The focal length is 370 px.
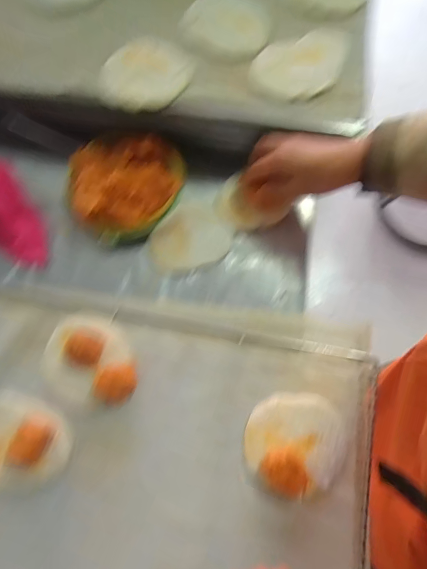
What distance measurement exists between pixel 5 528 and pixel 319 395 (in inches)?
12.92

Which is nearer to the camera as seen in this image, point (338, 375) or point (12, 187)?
point (338, 375)

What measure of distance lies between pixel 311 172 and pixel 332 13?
22.3 cm

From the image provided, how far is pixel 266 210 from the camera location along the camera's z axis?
1.432ft

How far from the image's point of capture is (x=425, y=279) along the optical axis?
4.034ft

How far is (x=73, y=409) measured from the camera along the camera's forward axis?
37.9 centimetres

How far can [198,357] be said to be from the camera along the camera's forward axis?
401 mm

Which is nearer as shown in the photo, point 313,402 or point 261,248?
point 313,402

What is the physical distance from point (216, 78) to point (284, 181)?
0.148 m

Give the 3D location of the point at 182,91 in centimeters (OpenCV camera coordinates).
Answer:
(-3.6, -22.1, 41.9)

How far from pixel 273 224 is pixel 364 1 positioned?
11.47 inches

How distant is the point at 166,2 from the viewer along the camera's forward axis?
0.529 m

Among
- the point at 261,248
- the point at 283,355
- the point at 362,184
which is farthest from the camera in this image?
the point at 261,248

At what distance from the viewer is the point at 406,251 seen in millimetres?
1209

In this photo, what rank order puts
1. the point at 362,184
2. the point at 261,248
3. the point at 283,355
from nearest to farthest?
the point at 362,184, the point at 283,355, the point at 261,248

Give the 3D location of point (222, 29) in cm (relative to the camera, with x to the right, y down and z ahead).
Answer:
(1.1, -30.5, 43.7)

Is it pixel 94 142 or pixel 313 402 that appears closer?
pixel 313 402

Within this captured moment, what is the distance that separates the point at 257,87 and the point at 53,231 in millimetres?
300

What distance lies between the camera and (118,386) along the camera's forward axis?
0.381 metres

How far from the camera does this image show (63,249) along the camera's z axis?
457 mm

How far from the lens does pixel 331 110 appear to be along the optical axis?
0.410m

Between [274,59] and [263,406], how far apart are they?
38.7 cm

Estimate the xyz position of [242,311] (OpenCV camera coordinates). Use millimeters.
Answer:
(33, 31, 425)
